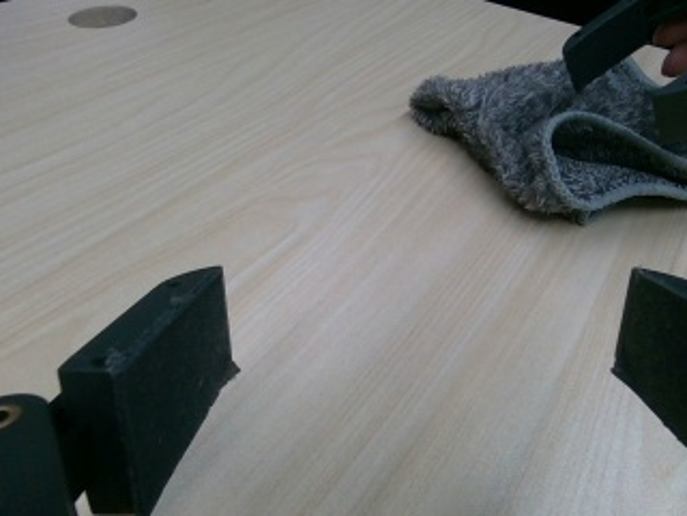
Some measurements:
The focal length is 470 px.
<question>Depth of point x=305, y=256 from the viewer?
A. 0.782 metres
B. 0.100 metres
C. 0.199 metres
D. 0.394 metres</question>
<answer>C</answer>
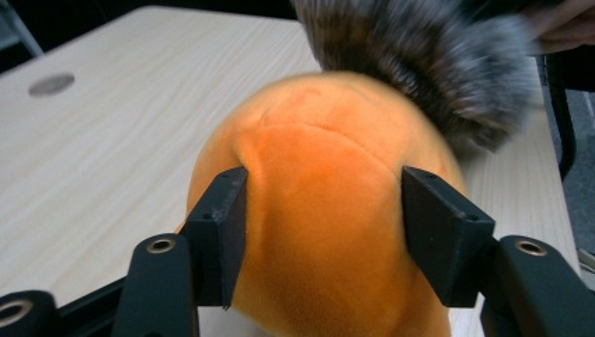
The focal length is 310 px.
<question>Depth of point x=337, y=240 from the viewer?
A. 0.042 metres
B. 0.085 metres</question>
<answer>B</answer>
